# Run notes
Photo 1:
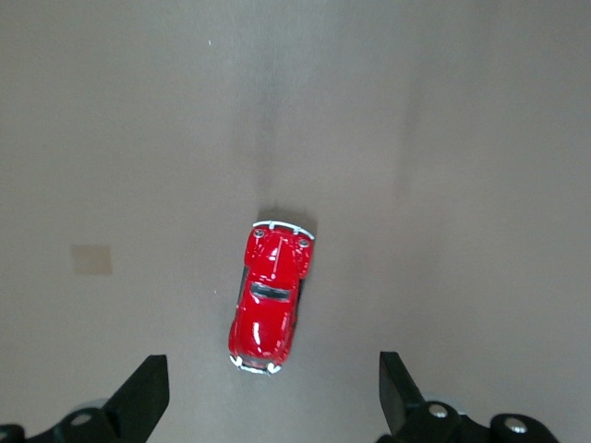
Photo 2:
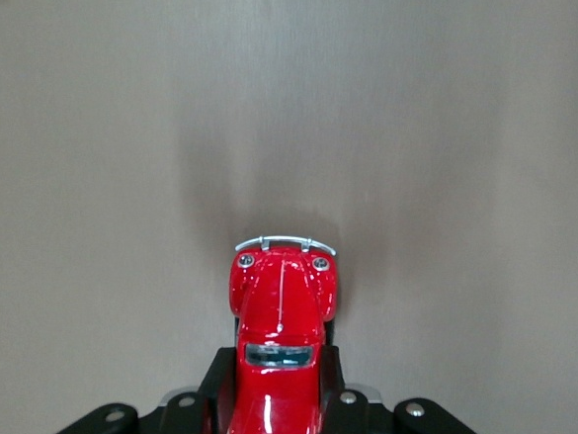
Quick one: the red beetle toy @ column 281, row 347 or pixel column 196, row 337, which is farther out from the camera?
pixel column 196, row 337
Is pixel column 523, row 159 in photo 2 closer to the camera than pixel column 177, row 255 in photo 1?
yes
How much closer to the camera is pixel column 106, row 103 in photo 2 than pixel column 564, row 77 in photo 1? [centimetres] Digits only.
6.6
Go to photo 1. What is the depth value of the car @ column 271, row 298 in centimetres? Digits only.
23.7
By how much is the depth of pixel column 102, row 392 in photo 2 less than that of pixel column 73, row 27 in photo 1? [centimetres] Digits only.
4.0
